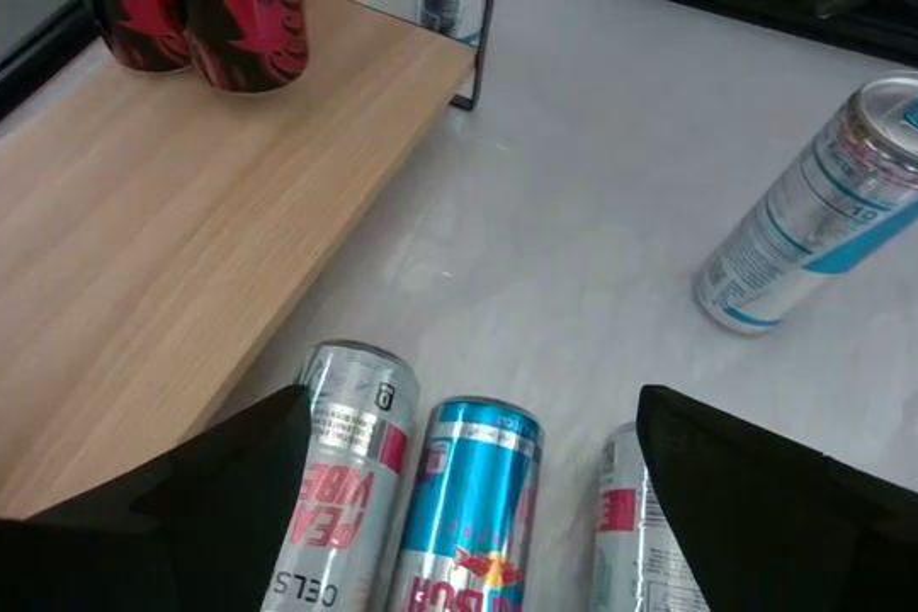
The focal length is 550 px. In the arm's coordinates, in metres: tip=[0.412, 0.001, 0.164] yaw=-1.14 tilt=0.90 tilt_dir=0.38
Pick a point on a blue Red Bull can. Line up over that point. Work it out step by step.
Blue Red Bull can: at (470, 512)
Going straight down, the gripper lands at: (428, 524)
Gap right in the picture ≈ 0.015 m
Gap up in the picture ≈ 0.003 m
Picture right, in the arm's axes = (cos(yaw), sin(yaw)) = (cos(-1.14), sin(-1.14)) = (0.418, -0.909)
Picture up, in the arm's axes = (-sin(yaw), cos(yaw)) = (0.909, 0.418)
Move = gap right × picture right + gap up × picture up = 0.015 × (0.418, -0.909) + 0.003 × (0.909, 0.418) = (0.009, -0.012) m
Target = tip + move = (0.412, 0.001) + (0.009, -0.012) = (0.421, -0.011) m
Length of the move = √(0.009² + (-0.012)²) = 0.015 m
Lined up to begin with (within 0.02 m)? 0.015 < 0.02, so yes
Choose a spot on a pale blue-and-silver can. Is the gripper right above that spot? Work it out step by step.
Pale blue-and-silver can: at (823, 204)
Going straight down, the gripper lands at: (428, 524)
Gap right in the picture ≈ 0.165 m
Gap up in the picture ≈ 0.120 m
Picture right, in the arm's axes = (cos(yaw), sin(yaw)) = (cos(-1.14), sin(-1.14)) = (0.418, -0.909)
Picture up, in the arm's axes = (-sin(yaw), cos(yaw)) = (0.909, 0.418)
Move = gap right × picture right + gap up × picture up = 0.165 × (0.418, -0.909) + 0.120 × (0.909, 0.418) = (0.178, -0.100) m
Target = tip + move = (0.412, 0.001) + (0.178, -0.100) = (0.590, -0.099) m
Length of the move = √(0.178² + (-0.100)²) = 0.204 m
Lined up (within 0.02 m)? 0.204 ≥ 0.02, so no
